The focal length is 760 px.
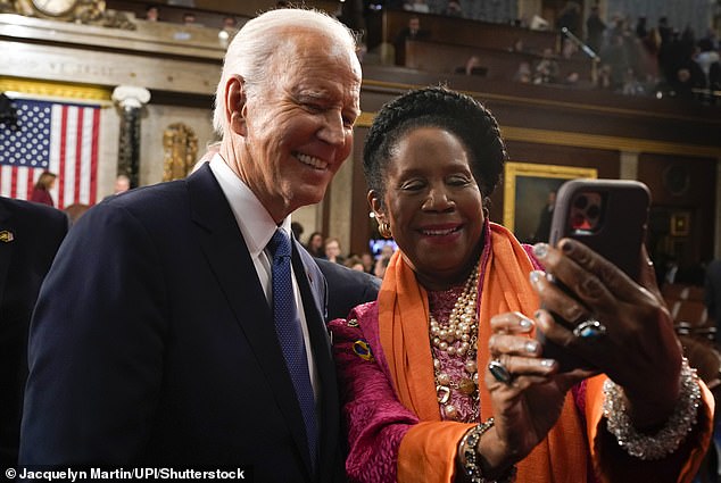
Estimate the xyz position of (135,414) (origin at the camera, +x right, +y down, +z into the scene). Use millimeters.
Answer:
(-423, 326, 1425)

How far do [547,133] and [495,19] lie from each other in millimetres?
3652

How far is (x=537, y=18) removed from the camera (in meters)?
14.1

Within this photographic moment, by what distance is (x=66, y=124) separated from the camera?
34.0 feet

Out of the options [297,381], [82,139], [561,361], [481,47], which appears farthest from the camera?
[481,47]

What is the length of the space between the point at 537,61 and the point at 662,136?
8.94ft

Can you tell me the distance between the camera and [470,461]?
1361 mm

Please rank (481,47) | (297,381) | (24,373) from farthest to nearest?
(481,47), (24,373), (297,381)

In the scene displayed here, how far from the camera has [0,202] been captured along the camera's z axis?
2.37 m

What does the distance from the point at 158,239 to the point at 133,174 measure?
947 cm

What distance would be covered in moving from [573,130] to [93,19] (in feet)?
25.2

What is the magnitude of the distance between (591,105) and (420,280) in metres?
11.5

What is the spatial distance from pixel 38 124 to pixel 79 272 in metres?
9.68

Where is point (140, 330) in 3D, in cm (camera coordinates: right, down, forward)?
(-42, 17, 144)

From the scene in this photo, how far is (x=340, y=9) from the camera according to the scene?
12125mm

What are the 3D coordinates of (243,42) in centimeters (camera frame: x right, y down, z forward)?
(-28, -47, 178)

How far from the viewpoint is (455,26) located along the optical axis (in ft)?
42.5

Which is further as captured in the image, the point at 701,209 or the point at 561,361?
the point at 701,209

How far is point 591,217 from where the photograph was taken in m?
1.09

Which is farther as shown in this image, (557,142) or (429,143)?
(557,142)

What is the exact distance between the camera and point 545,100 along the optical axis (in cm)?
1209

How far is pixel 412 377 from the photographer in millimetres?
1665

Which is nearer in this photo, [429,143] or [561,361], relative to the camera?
[561,361]
